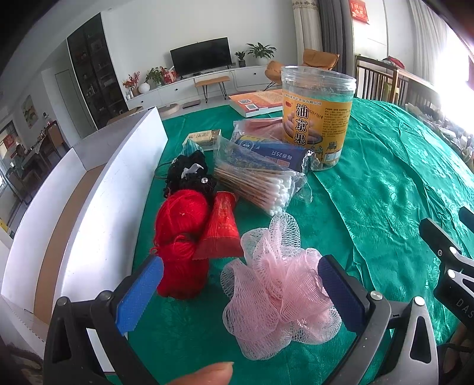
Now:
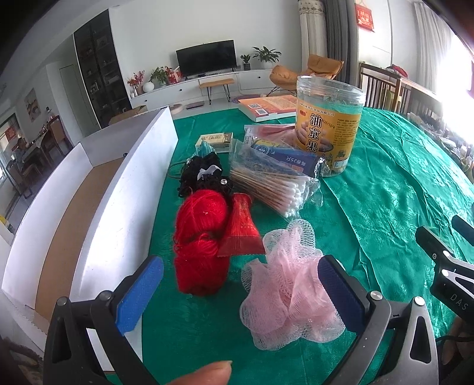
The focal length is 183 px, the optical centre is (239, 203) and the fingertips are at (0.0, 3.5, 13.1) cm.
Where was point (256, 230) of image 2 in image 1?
[236, 230]
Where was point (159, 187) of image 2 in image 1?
[146, 189]
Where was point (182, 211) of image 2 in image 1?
[161, 213]
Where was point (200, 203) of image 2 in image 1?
[177, 204]
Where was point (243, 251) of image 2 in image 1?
[219, 253]
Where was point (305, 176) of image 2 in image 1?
[291, 171]
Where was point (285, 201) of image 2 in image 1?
[269, 198]
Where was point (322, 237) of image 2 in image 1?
[311, 236]
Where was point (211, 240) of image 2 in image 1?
[187, 242]
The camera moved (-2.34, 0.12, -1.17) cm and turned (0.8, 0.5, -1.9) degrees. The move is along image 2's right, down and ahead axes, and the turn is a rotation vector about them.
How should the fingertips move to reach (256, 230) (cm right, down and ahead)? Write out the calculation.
In image 1: (236, 230)
Lens distortion: small
Without the rotation = (236, 230) rotated by (-0.8, -0.5, 1.9) degrees = (233, 232)
Parallax in x = 233 − 256 = -23 px
Pixels from centre = 233 − 239 = -6 px
Depth = (focal length × move right − pixels from centre × move ahead) / parallax = (183 × (-2.34) − (-6) × (-1.17)) / (-23) = (-428.22 − 7.02) / (-23) = -435.24 / (-23) = 18.9 cm
Right of the camera = (x − centre x) × depth / focal length = (256 − 239) × 18.9 / 183 = 1.8 cm
Down from the camera = (y − centre y) × depth / focal length = (230 − 203) × 18.9 / 183 = 2.8 cm
Offset = (right, down, depth) − fingertips = (1.8, 2.8, 18.9) − (0.0, 3.5, 13.1) = (1.8, -0.7, 5.8) cm
Between the fingers? no
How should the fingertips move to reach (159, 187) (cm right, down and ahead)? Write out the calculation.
In image 1: (146, 189)
Lens distortion: too large to triangulate
Depth ≈ 30.1 cm
Right of the camera ≈ -14.2 cm
Down from the camera ≈ -2.8 cm
Offset = (right, down, depth) − fingertips = (-14.2, -2.8, 30.1) − (0.0, 3.5, 13.1) = (-14.2, -6.3, 17.0) cm
Between the fingers? no
